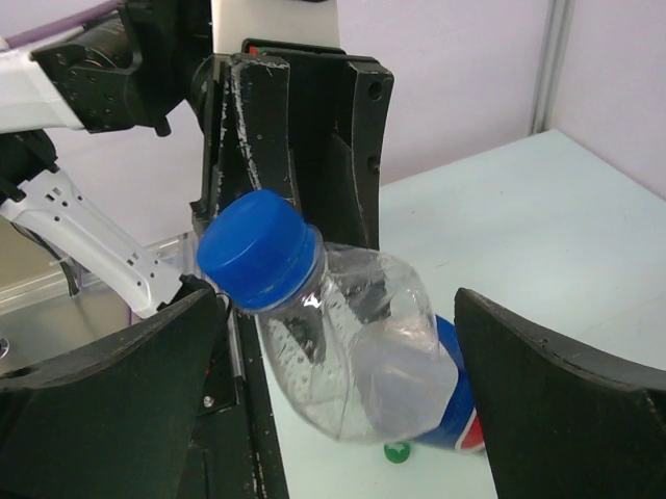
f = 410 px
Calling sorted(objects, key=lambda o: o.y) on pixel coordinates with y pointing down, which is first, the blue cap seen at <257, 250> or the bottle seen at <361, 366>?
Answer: the blue cap
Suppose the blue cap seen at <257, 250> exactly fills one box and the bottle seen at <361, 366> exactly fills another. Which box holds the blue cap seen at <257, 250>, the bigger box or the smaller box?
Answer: the smaller box
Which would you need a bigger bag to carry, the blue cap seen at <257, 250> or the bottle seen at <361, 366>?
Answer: the bottle
